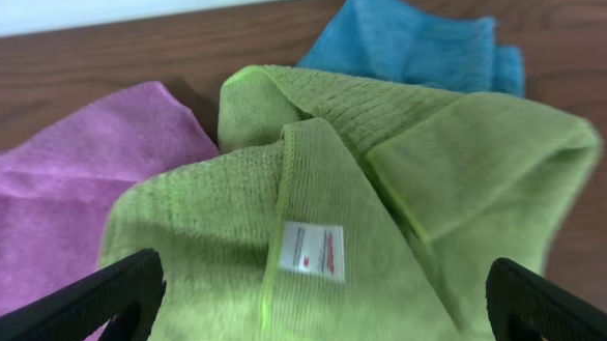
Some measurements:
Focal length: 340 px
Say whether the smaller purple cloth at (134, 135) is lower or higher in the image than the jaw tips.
In the image, the smaller purple cloth at (134, 135) appears higher than the jaw tips.
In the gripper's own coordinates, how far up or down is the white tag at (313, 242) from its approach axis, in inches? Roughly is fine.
Shift 1 in down.
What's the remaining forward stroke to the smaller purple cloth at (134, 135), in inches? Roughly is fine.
5 in from the fingertips.
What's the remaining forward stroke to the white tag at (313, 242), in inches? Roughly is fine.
2 in from the fingertips.
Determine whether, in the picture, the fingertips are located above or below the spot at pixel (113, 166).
The fingertips appear below the spot at pixel (113, 166) in the picture.
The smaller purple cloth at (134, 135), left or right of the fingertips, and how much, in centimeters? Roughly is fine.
Just about 12 cm left.
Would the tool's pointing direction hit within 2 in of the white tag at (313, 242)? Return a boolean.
True
